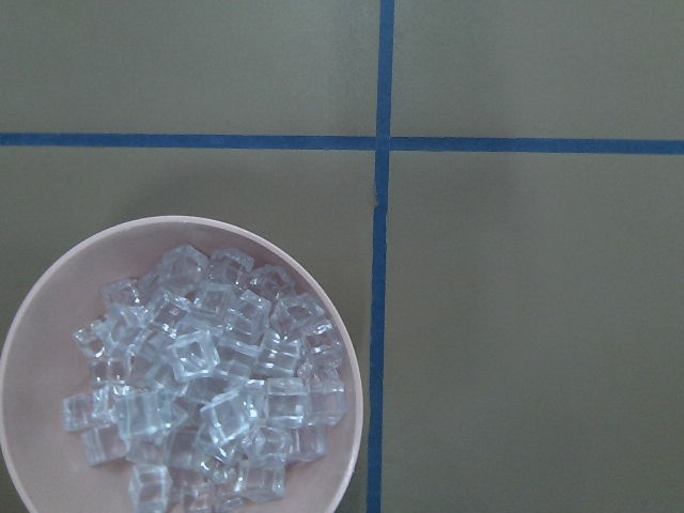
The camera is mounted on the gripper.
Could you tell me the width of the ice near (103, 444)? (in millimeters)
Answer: 23 millimeters
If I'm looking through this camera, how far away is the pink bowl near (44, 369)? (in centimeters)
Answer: 29.8 centimeters
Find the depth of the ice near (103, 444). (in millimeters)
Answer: 313 millimeters
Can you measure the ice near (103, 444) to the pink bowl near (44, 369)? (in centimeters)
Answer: 6.0 centimeters
